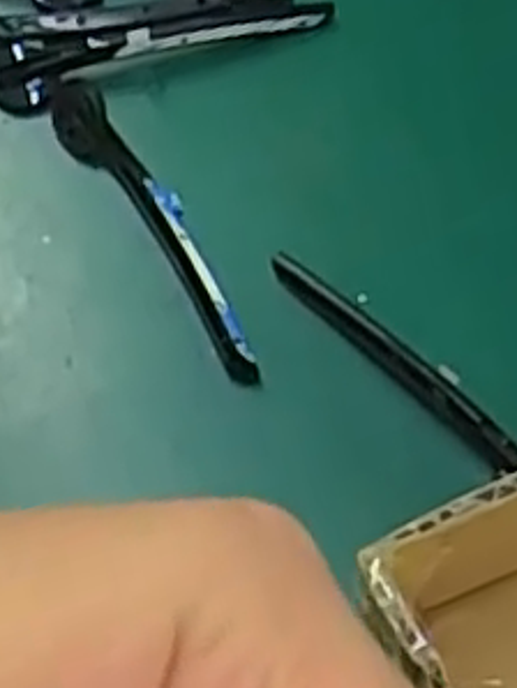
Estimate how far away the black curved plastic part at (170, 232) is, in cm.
26.4
